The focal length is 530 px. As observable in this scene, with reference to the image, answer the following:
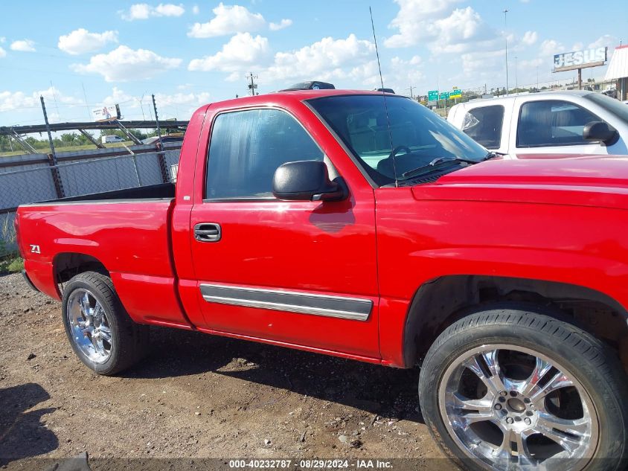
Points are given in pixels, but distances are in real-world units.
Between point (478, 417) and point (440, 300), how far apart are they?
0.60m

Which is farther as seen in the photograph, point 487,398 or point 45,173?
point 45,173

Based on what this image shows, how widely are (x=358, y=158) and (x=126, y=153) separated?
15.5 metres

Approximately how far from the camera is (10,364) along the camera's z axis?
4.65 m

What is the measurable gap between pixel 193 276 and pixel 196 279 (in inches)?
1.1

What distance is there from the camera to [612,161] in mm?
2846

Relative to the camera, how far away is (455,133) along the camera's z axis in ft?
12.1

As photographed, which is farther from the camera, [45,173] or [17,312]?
[45,173]

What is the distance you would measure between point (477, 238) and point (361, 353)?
0.94 metres

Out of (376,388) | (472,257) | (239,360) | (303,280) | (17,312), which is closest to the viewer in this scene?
(472,257)

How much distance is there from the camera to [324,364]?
401 cm

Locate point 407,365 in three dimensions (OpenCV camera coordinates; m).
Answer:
(0.49, 0.68, 2.76)

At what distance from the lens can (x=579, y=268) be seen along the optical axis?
84.0 inches

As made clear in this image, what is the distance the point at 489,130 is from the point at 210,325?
447 cm

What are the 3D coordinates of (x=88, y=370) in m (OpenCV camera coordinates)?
(-1.89, 1.13, 4.42)

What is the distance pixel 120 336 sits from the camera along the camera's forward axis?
13.3 feet

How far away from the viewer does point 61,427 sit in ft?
11.6

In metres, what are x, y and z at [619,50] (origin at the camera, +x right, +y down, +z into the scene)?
(18.45, -11.15, 31.83)

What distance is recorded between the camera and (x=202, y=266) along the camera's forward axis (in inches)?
131

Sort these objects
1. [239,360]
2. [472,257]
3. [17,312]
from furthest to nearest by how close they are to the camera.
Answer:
[17,312], [239,360], [472,257]

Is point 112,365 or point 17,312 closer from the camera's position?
point 112,365

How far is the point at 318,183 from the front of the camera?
8.68ft

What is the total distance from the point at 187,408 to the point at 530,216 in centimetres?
259
